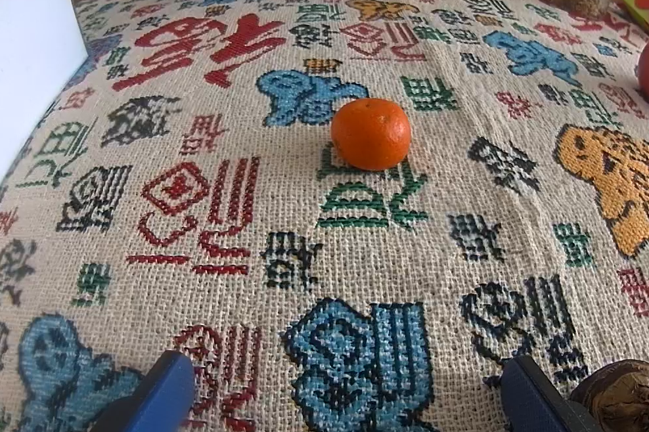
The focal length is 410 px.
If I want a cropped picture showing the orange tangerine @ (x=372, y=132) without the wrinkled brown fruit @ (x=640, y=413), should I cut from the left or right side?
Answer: right
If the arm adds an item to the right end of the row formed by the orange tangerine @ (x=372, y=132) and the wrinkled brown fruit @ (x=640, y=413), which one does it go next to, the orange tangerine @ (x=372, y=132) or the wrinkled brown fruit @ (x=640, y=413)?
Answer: the wrinkled brown fruit
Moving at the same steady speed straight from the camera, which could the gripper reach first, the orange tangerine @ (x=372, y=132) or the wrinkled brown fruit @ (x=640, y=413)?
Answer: the wrinkled brown fruit
